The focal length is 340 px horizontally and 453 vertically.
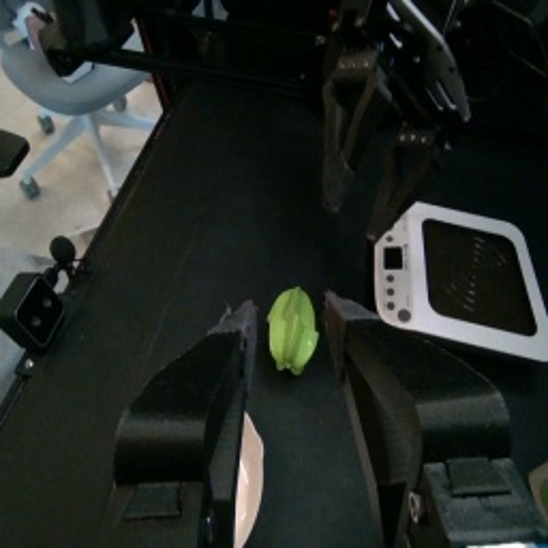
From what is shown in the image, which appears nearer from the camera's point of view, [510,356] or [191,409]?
[191,409]

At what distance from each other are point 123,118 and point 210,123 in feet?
4.040

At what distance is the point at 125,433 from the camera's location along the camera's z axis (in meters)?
0.071

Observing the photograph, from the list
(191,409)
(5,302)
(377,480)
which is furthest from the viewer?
(5,302)

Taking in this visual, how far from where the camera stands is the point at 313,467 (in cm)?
30.6

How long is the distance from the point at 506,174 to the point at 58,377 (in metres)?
0.675

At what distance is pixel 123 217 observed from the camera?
17.94 inches

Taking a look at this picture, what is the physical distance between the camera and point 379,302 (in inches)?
15.07

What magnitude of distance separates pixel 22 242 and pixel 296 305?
1.496 m

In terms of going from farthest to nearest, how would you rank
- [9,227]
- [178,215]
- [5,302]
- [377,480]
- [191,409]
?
1. [9,227]
2. [178,215]
3. [5,302]
4. [377,480]
5. [191,409]

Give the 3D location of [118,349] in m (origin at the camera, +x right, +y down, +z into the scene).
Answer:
(-0.166, 0.062, 0.354)

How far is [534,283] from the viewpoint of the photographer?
0.395m

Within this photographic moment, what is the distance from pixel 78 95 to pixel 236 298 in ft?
3.132

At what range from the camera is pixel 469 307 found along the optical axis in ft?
1.230

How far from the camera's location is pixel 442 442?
0.071 meters

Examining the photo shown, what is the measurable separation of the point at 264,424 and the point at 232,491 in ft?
0.758

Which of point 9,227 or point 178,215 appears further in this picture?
point 9,227

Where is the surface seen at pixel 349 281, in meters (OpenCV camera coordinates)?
(0.093, 0.009, 0.424)

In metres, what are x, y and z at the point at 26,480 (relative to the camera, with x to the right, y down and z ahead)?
(-0.213, 0.134, 0.285)

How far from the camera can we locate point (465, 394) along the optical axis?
0.242 feet

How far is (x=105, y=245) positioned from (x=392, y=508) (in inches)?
16.63

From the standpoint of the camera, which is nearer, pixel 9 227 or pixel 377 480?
pixel 377 480

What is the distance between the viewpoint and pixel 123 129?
178.5 centimetres
